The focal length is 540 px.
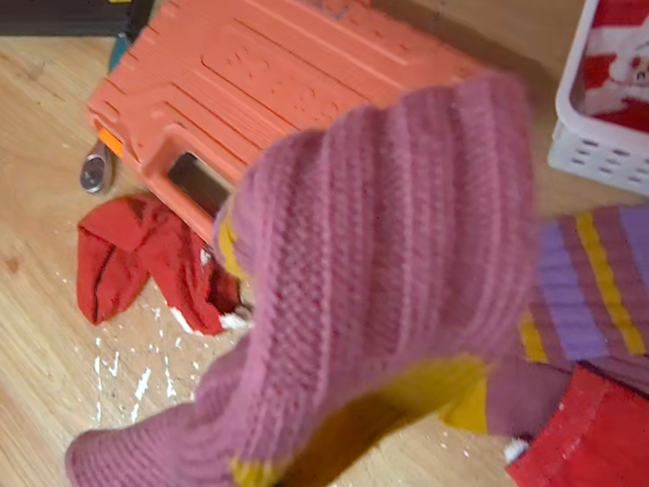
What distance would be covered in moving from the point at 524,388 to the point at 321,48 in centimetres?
23.2

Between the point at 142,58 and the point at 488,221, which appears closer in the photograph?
the point at 488,221

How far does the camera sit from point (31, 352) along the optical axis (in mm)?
420

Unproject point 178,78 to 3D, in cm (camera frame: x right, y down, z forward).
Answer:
(-11.2, -11.8, 38.8)

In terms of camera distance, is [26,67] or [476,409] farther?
[26,67]

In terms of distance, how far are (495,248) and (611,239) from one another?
307 millimetres

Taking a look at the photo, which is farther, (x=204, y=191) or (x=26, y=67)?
(x=26, y=67)

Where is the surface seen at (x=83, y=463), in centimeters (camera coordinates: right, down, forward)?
(-5.3, 4.4, 11.6)

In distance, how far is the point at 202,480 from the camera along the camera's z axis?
0.082 metres

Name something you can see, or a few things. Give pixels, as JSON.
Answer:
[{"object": "purple sock", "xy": [383, 263]}]

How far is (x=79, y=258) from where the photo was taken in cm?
41.2

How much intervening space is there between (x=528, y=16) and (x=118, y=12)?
0.344 metres

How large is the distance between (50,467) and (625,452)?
36.8 centimetres

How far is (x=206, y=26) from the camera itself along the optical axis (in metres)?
0.395

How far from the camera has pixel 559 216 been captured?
0.374 metres

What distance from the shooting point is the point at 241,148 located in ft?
1.193

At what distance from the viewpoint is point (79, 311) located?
1.381 ft

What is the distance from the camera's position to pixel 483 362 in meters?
0.106
